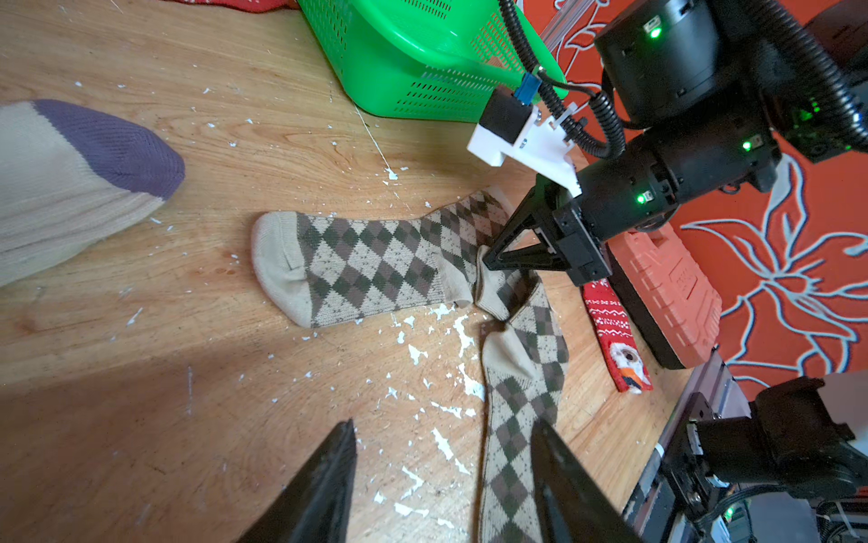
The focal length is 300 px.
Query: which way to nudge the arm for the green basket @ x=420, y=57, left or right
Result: Left.
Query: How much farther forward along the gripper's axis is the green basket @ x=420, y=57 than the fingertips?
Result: 0.216 m.
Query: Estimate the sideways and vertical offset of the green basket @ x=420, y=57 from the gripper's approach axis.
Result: Left 0.014 m; up 0.114 m.
